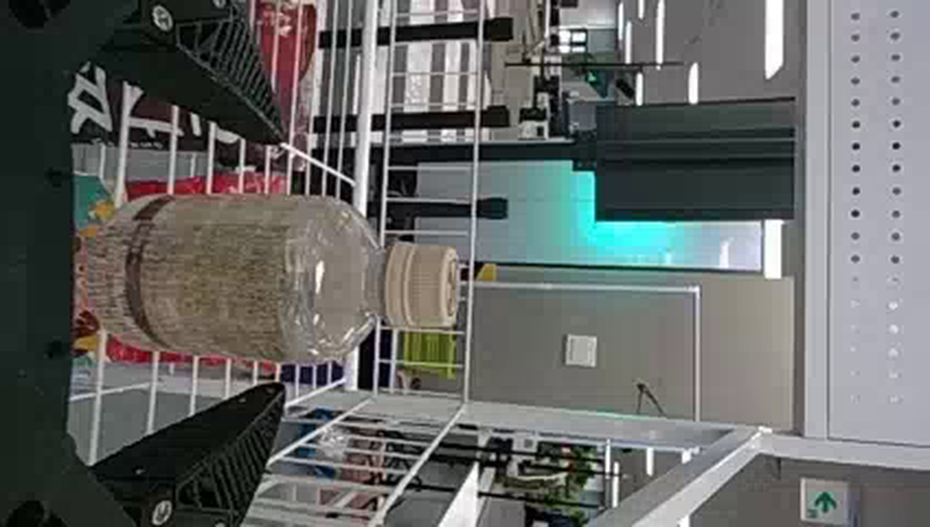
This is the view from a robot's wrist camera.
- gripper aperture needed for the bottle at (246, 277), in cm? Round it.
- about 6 cm
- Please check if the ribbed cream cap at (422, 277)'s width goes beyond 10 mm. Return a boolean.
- true
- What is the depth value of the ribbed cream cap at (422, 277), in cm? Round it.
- about 16 cm
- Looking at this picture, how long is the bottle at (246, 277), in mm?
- about 130 mm
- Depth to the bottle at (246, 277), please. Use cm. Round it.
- about 15 cm
